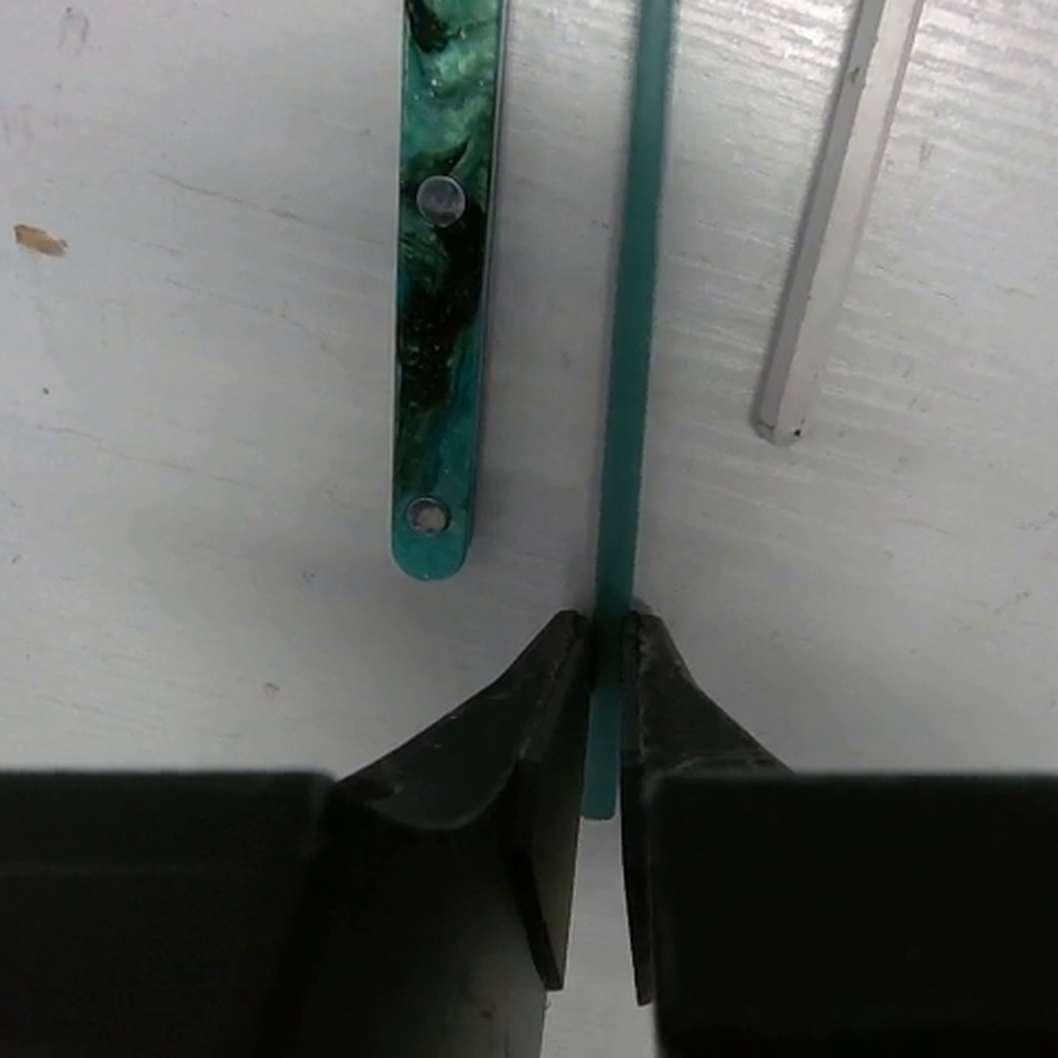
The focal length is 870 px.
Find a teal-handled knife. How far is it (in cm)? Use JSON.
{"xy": [450, 82], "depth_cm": 10.7}
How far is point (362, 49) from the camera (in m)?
0.11
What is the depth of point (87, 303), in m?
0.12
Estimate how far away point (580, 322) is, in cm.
12.6
